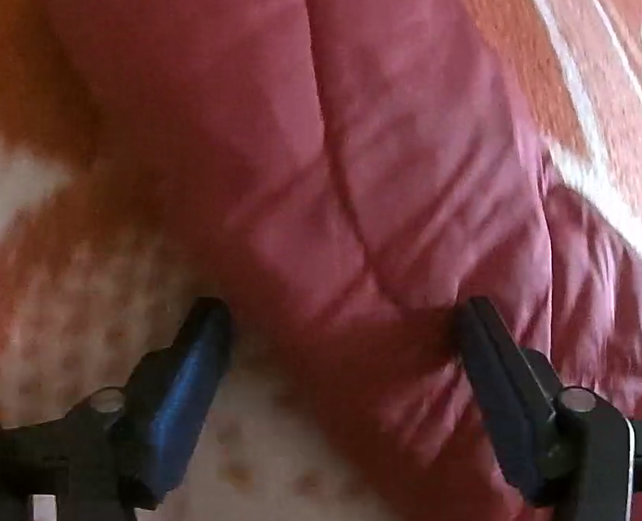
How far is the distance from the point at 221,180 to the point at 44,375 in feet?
0.186

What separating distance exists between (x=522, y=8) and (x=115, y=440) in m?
0.269

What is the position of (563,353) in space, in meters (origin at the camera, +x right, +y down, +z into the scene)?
(0.071, 0.030, 0.129)

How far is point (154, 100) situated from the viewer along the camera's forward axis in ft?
0.284

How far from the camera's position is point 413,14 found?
11.0 cm

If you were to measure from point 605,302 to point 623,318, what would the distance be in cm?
1.3

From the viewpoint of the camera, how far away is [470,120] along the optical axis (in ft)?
0.377

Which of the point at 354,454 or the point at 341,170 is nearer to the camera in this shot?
the point at 341,170

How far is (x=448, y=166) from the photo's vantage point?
4.32 inches

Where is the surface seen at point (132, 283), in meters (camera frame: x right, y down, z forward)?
(-0.042, 0.006, 0.102)

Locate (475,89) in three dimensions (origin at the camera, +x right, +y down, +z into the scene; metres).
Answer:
(0.041, -0.045, 0.117)

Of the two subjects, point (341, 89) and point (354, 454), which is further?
point (354, 454)

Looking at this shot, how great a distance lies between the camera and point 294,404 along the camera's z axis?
117mm

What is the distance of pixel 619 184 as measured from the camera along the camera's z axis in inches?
9.86

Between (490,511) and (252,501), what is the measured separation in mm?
59

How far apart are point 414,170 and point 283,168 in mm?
31

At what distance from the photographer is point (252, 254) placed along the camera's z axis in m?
0.094

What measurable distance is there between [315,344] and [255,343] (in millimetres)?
21

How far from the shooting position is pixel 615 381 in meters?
0.136

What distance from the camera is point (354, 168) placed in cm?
9.9
